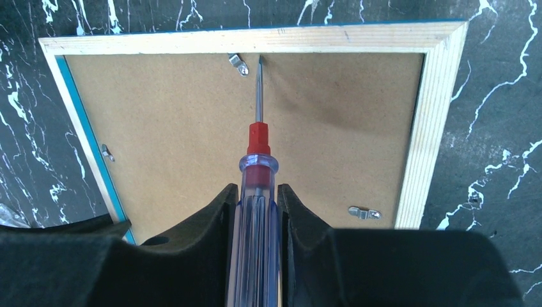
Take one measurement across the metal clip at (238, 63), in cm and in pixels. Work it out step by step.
Actual span ≈ 1.8 cm
Opposite edges: (230, 54), (247, 74)
Span in the image = √((247 - 230)² + (74 - 54)²) = 26 px
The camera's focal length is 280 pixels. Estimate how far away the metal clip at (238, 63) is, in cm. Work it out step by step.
Distance = focal length × actual span / span in the image = 280 × 1.8 / 26 = 19.4 cm
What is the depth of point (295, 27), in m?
0.166
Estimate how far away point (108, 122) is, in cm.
28.3
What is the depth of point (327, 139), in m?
0.195
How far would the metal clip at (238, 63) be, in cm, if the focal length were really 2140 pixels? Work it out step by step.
Distance = focal length × actual span / span in the image = 2140 × 1.8 / 26 = 148.2 cm
